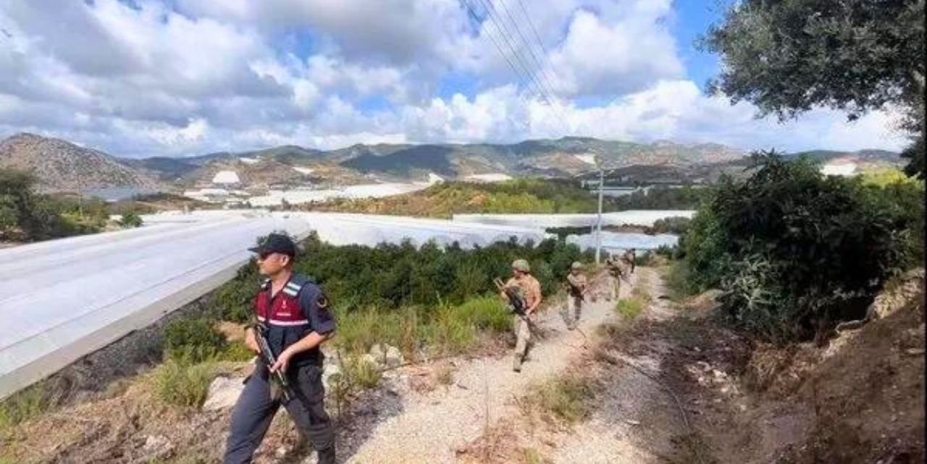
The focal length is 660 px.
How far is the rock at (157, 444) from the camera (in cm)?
587.5
